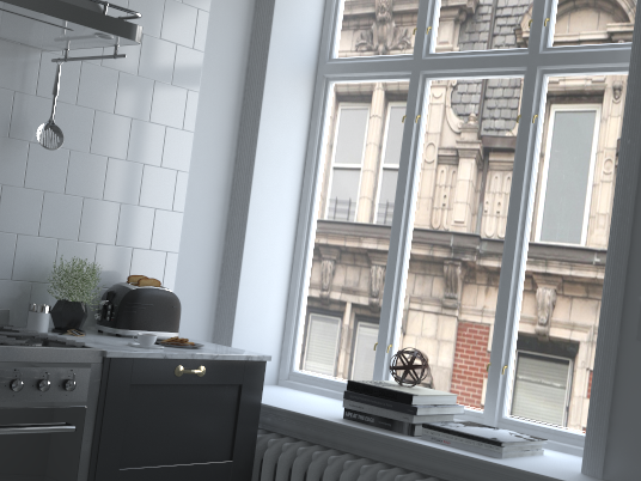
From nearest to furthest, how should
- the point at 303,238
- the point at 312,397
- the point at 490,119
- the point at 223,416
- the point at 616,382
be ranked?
1. the point at 616,382
2. the point at 223,416
3. the point at 490,119
4. the point at 312,397
5. the point at 303,238

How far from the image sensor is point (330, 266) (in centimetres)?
464

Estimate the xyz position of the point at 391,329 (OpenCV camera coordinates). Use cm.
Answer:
(29, 37, 434)

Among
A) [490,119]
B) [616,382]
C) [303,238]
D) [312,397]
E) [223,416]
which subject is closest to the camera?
[616,382]

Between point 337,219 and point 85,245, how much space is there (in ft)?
3.67

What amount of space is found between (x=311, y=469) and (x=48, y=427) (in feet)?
3.18

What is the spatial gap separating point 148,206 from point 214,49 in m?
0.72

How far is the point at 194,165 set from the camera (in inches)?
174

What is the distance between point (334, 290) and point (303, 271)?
0.64 feet

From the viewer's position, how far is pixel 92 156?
4.08 meters

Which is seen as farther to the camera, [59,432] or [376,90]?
[376,90]

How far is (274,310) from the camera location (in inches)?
185

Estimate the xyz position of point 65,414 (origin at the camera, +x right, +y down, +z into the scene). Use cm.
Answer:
(-79, 54, 336)

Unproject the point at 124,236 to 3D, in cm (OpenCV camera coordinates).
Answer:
(-76, -2, 421)

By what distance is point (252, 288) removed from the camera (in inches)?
181

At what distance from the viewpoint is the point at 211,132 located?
448 cm

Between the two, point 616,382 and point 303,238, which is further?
point 303,238

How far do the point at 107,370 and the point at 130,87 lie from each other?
1243 mm

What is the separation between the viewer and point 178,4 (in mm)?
4310

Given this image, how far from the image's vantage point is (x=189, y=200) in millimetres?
4425

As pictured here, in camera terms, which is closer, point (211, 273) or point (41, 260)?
point (41, 260)

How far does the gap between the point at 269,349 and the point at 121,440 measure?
1264 mm

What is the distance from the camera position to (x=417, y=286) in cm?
429
